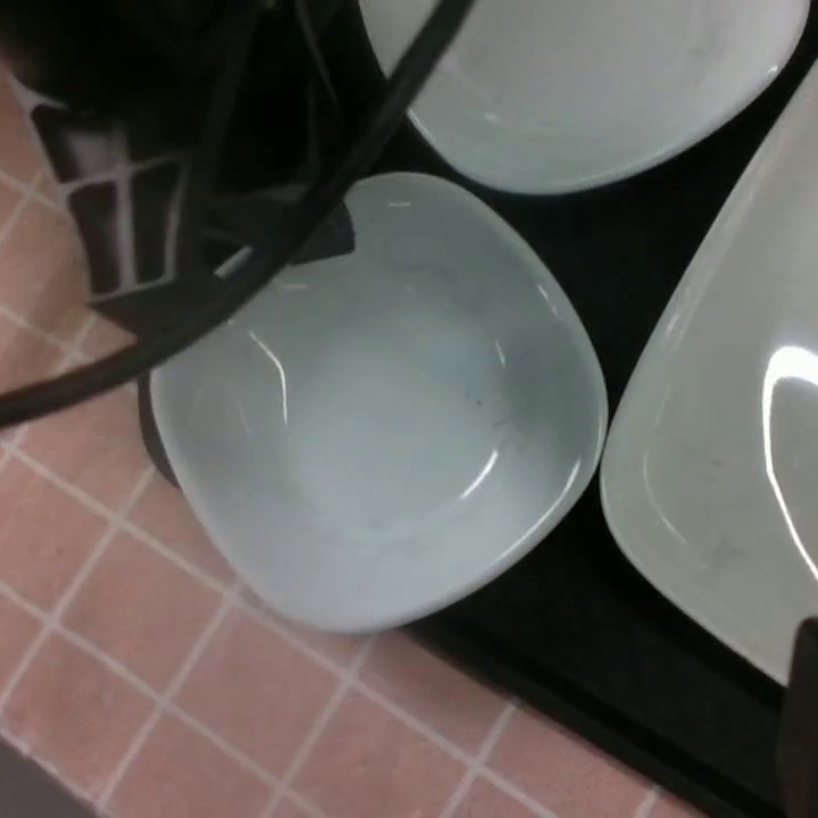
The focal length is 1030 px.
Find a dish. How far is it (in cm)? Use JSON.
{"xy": [381, 416], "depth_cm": 33.2}
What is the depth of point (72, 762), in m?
0.34
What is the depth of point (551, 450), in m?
0.32
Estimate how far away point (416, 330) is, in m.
0.33
